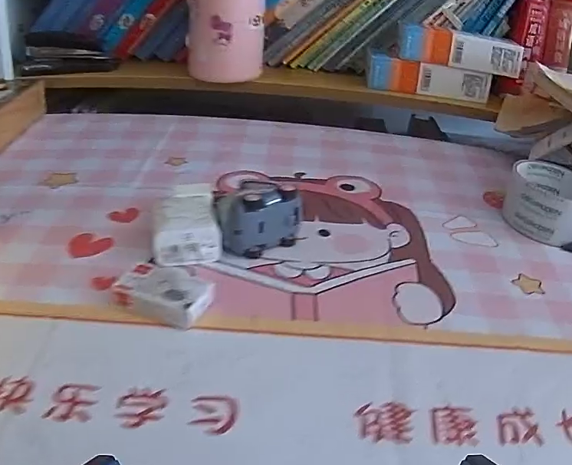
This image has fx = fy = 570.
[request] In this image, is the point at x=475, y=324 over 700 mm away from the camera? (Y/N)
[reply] N
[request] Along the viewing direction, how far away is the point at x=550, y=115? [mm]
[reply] Around 576 mm
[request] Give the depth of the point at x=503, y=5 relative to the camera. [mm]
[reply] Around 640 mm
